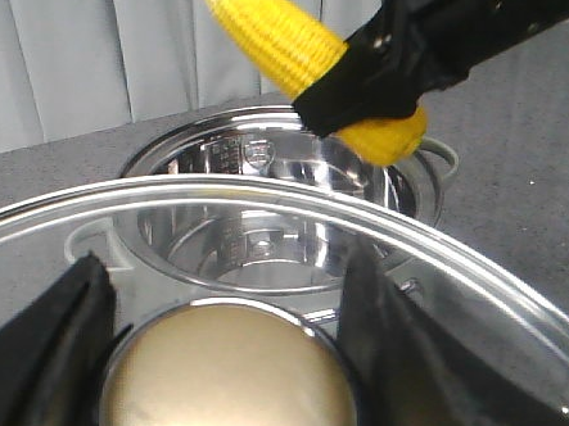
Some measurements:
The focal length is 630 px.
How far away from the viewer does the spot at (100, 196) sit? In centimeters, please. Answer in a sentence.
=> From where the picture was taken, the spot at (100, 196) is about 20.2 cm away.
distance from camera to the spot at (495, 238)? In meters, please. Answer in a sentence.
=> Along the camera's viewing axis, the spot at (495, 238) is 0.616 m out.
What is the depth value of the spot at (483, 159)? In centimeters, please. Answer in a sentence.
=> In camera coordinates, the spot at (483, 159) has a depth of 73.2 cm.
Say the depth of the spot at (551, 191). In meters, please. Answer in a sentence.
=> Relative to the camera, the spot at (551, 191) sits at a depth of 0.676 m.
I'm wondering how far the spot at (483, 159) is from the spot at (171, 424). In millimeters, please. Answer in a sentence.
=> The distance of the spot at (171, 424) from the spot at (483, 159) is about 691 mm.
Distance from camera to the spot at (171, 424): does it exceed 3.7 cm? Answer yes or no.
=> yes
